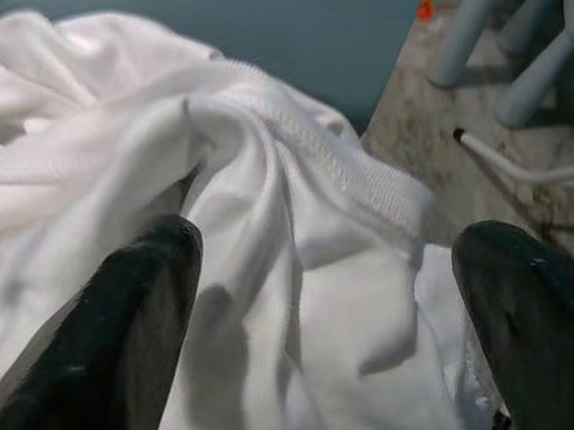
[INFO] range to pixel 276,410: 126 mm
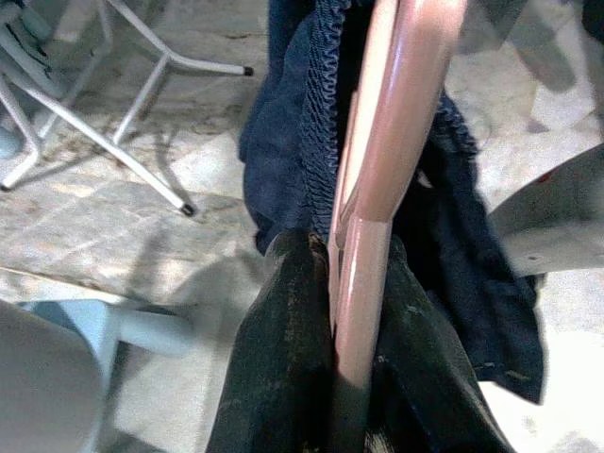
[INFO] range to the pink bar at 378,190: 55 mm
